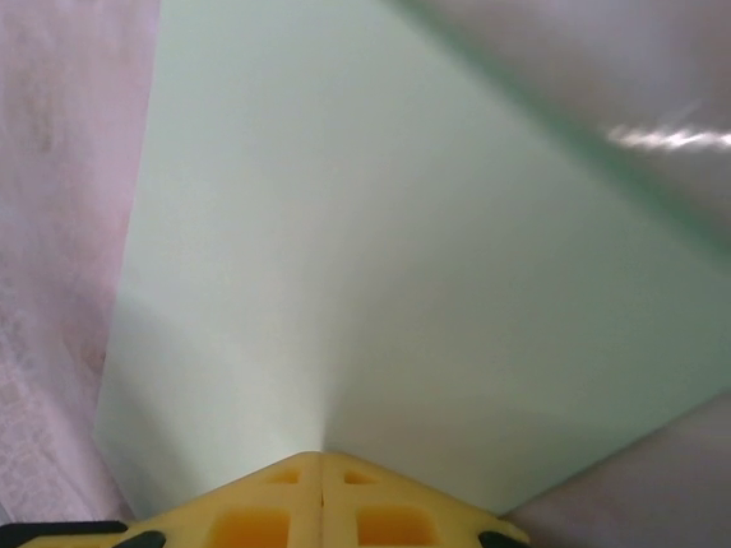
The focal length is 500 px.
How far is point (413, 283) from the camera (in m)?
0.068
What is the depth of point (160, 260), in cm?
11.5
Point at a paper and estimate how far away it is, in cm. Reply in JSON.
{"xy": [378, 269], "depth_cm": 7.1}
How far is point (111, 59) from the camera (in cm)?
10.7
